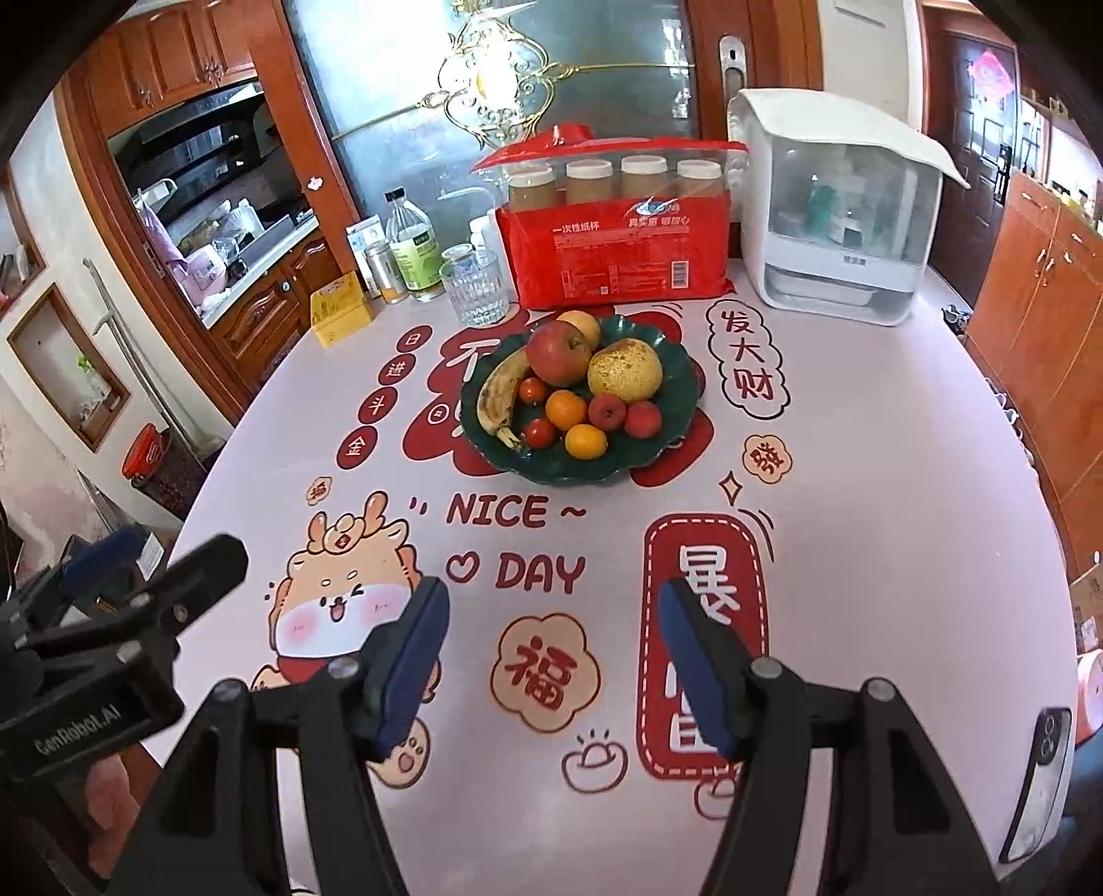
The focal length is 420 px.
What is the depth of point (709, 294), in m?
0.489
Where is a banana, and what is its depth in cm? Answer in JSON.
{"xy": [500, 396], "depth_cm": 39.1}
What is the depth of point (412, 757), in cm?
24.4
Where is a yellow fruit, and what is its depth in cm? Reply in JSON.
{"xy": [583, 324], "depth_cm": 42.1}
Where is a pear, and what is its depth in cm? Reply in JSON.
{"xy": [624, 372], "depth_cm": 35.5}
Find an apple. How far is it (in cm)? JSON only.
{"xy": [559, 351], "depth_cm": 37.7}
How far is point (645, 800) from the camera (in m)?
0.207
